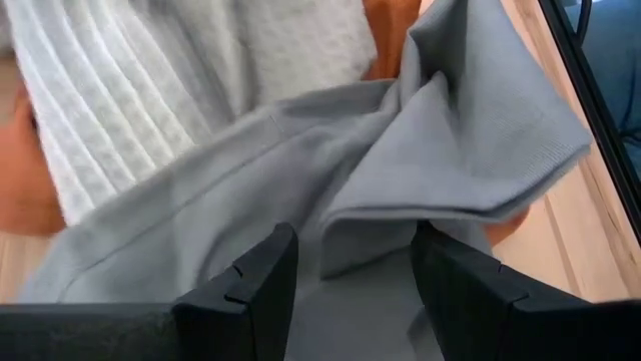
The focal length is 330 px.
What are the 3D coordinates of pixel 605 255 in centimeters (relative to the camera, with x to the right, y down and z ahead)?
(17.6, 4.5, 20.0)

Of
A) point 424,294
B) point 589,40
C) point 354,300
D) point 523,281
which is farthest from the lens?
point 589,40

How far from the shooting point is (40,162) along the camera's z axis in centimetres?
15.0

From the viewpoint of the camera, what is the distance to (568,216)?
0.203 meters

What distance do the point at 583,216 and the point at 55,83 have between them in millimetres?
303

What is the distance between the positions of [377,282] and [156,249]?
0.082 m

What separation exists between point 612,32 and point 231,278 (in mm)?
337

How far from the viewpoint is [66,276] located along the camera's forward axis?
0.102 metres

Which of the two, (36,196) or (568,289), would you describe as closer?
(36,196)

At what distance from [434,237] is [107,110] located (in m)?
0.148

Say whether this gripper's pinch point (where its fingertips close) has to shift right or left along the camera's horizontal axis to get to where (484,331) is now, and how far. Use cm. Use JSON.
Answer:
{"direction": "right", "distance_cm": 2.2}

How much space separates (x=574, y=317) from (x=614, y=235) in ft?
0.728

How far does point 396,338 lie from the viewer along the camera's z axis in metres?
0.127

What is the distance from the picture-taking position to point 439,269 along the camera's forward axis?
0.084m

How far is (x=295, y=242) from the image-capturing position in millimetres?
94

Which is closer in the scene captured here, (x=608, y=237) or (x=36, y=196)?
(x=36, y=196)

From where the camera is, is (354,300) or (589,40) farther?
(589,40)

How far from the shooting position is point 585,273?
19.4cm

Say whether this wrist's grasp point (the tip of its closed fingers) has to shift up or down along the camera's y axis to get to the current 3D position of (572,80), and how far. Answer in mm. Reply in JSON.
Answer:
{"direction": "up", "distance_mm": 95}

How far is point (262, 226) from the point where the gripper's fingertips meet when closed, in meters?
0.034

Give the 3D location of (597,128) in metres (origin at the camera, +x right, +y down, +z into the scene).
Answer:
(0.195, -0.039, 0.228)

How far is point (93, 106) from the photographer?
14.5cm

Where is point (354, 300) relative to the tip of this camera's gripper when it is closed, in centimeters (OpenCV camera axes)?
(0.2, 2.6, 1.5)

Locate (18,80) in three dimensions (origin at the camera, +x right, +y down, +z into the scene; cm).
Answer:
(-15.7, -5.3, 16.6)

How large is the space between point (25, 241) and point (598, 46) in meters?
0.388

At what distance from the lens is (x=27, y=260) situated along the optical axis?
0.145 metres

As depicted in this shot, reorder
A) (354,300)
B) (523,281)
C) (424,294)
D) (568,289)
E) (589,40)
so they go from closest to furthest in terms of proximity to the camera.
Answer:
(523,281), (424,294), (354,300), (568,289), (589,40)
